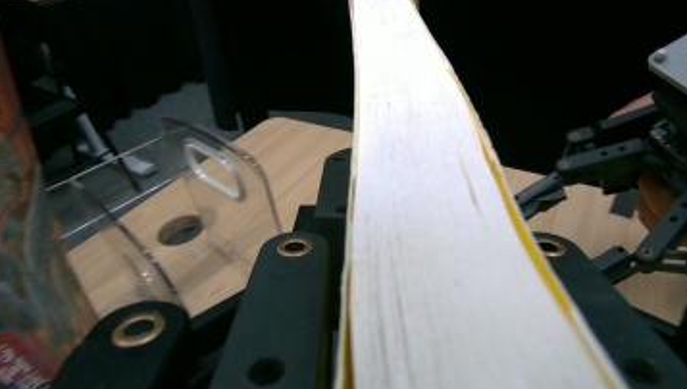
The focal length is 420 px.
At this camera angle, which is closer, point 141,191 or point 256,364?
point 256,364

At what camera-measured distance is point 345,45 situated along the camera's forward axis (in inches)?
51.93

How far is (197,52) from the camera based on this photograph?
8.067ft

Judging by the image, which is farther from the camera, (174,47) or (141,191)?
(174,47)

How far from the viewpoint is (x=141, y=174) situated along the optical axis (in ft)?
1.198

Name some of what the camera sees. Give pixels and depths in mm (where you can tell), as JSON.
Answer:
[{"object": "rack", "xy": [201, 185], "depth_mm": 368}, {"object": "yellow book", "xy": [414, 203]}]

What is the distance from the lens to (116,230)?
0.914 feet

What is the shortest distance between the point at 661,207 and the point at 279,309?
0.269 metres

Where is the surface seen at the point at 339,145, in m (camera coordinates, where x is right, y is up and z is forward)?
(-0.004, 0.065, 0.559)

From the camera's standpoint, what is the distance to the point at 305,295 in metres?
0.065

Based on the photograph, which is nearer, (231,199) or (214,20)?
(231,199)

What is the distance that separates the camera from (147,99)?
2361 millimetres

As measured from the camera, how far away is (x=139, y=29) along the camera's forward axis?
2229mm

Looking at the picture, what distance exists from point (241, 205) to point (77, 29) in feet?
6.992

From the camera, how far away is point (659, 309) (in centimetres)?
30.9

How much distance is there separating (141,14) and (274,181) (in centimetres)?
217.3

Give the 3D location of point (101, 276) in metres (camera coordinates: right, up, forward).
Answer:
(-0.211, -0.071, 0.376)

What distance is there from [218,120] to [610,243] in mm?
1462
